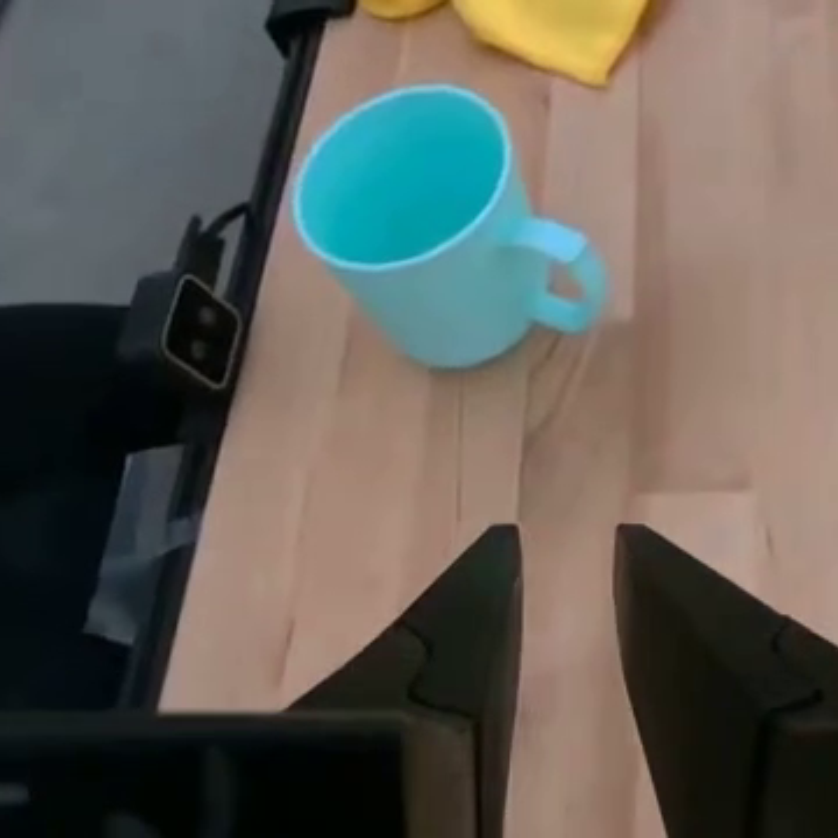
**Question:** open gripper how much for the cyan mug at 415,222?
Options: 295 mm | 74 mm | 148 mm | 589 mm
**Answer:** 74 mm

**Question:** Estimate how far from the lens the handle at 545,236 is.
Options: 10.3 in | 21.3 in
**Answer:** 10.3 in

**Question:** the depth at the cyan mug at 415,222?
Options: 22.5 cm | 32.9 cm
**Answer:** 32.9 cm

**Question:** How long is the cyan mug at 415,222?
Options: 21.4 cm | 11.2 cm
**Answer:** 11.2 cm

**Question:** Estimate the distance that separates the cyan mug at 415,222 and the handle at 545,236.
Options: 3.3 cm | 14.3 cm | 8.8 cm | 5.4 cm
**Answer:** 8.8 cm

